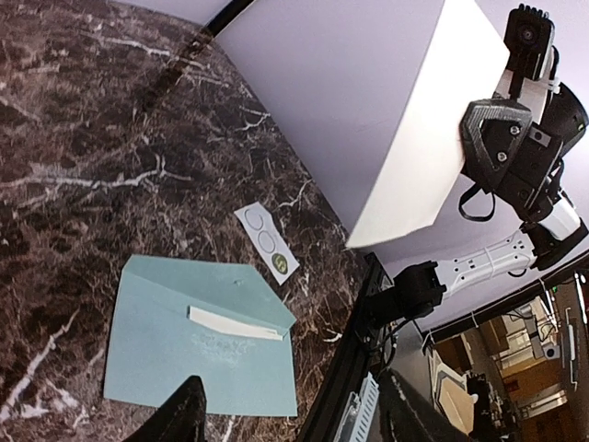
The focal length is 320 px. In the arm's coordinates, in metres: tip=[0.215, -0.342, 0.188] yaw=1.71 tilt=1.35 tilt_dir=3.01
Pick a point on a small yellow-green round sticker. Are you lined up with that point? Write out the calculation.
Small yellow-green round sticker: at (281, 264)
Where the gripper would land if lowered straight down: (108, 414)
Error right in the image ~ 0.176 m
Error up in the image ~ 0.244 m
Image right, in the arm's axes = (cos(yaw), sin(yaw)) = (cos(1.71), sin(1.71)) = (-0.139, 0.990)
Image up, in the arm's axes = (-sin(yaw), cos(yaw)) = (-0.990, -0.139)
Move = error right * image right + error up * image up = 0.176 * (-0.139, 0.990) + 0.244 * (-0.990, -0.139) = (-0.266, 0.140) m
New position = tip + move = (0.215, -0.342) + (-0.266, 0.140) = (-0.051, -0.202) m
Length of the move = sqrt((-0.266)**2 + 0.140**2) = 0.301 m
Lined up (within 0.02 m)? 0.301 >= 0.02, so no
